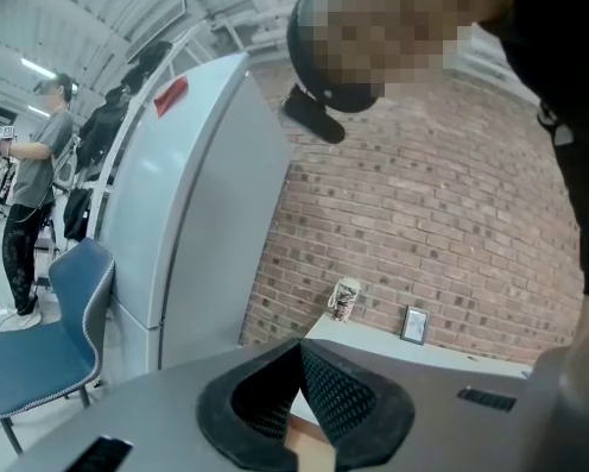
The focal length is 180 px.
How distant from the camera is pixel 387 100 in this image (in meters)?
0.857

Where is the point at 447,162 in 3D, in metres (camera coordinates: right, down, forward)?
(0.755, -0.384, 0.711)

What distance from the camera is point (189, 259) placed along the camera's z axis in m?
0.459

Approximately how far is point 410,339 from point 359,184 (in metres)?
0.734

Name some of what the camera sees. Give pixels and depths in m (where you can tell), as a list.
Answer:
- brick wall (434,226): 0.695 m
- white cabinet (197,214): 0.459 m
- cup (347,300): 0.657 m
- blue chair (43,333)
- person standing (31,190)

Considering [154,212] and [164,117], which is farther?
[164,117]

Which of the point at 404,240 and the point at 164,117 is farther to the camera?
the point at 404,240

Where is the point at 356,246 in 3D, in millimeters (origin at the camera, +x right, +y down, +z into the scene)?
(284, 46, 791)

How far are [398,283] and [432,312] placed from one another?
0.211 meters

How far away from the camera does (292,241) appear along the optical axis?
35.12 inches

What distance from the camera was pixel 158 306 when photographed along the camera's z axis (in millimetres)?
372

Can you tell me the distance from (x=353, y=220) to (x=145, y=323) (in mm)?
858

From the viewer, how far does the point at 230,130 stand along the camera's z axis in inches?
18.99

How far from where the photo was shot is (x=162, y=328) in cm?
39.2

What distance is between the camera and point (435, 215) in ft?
2.296

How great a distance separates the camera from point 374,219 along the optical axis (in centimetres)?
78.6

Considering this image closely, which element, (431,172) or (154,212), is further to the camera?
(431,172)

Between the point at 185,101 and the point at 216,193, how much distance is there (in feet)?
0.999
